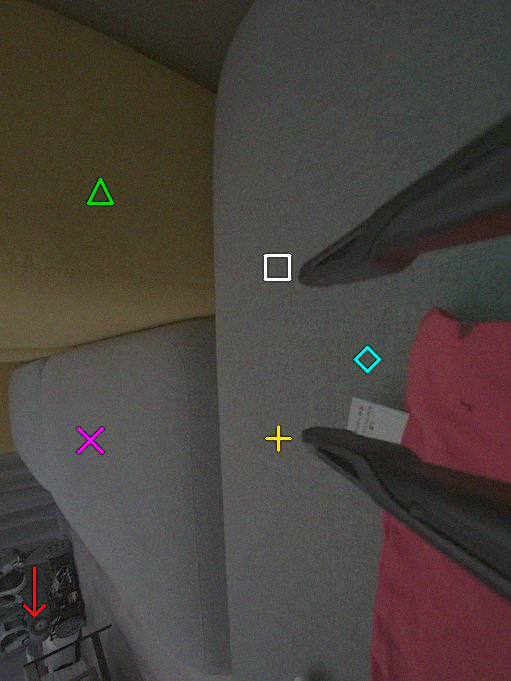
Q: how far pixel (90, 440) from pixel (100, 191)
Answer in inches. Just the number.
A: 22.0
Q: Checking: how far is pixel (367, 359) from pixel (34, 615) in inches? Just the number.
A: 135.0
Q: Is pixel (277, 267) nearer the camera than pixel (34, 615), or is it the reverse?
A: pixel (277, 267)
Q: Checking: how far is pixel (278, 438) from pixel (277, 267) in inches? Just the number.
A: 5.4
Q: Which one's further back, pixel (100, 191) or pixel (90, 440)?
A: pixel (90, 440)
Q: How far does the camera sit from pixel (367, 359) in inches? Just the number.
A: 8.2
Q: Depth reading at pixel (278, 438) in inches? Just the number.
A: 10.8
